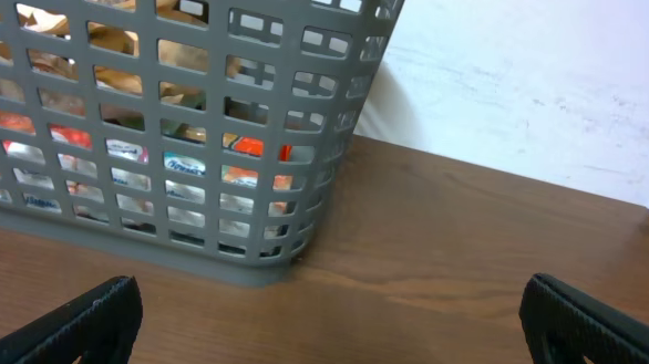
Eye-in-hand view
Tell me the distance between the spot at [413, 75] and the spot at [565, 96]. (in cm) roughly 24.2 centimetres
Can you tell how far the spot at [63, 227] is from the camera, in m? It's 0.289 metres away.
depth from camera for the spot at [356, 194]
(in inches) It's roughly 18.4 inches from the lens.
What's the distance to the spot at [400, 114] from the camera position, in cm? Maybe 60.3 centimetres.
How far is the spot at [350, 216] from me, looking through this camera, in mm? 423 millimetres.
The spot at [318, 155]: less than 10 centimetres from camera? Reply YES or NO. NO
